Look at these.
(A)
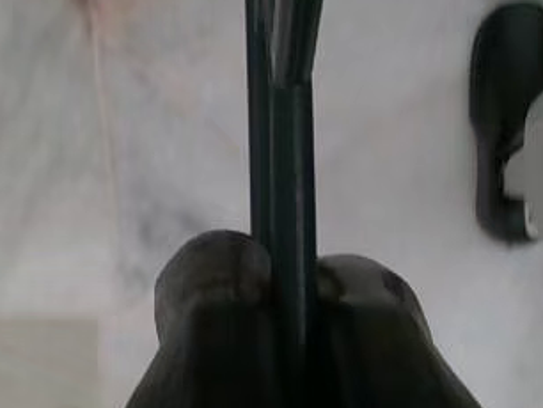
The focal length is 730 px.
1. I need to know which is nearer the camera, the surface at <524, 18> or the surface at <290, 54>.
The surface at <290, 54>
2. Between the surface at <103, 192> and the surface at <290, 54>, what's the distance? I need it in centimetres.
Approx. 60.4 cm
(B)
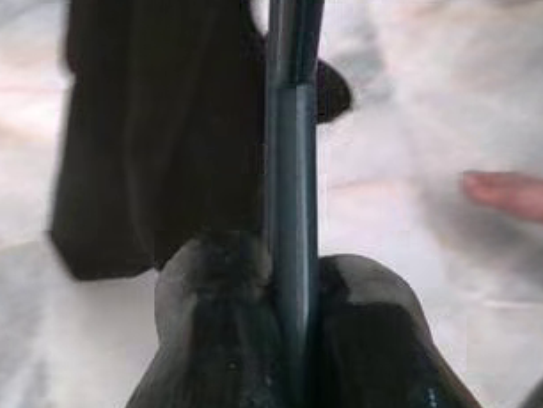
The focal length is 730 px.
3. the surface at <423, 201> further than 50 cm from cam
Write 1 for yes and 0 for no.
1
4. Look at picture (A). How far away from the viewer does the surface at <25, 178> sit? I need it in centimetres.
Approx. 67.2 cm
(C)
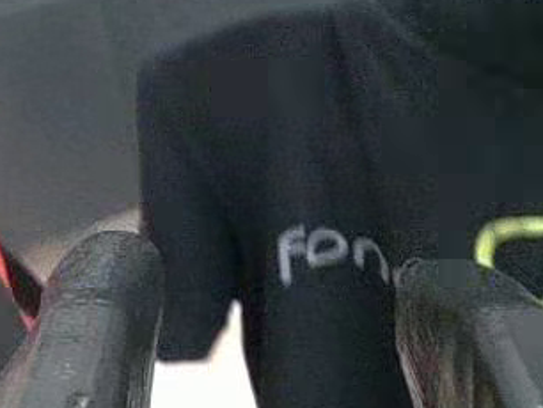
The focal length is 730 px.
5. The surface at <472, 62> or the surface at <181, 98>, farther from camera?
The surface at <181, 98>
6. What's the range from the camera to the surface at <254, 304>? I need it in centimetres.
Approx. 45.2 cm
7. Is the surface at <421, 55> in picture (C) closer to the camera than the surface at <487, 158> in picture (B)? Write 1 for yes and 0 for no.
1
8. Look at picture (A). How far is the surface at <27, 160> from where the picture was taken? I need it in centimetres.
Approx. 66.8 cm
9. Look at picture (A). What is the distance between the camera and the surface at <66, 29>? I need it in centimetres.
Approx. 64.6 cm
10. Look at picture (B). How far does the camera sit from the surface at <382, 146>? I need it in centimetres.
Approx. 91.9 cm
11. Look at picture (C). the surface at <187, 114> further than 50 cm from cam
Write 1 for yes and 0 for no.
0
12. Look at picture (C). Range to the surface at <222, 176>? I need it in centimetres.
Approx. 38.5 cm
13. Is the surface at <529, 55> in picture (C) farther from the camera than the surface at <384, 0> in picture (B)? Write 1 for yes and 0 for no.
0
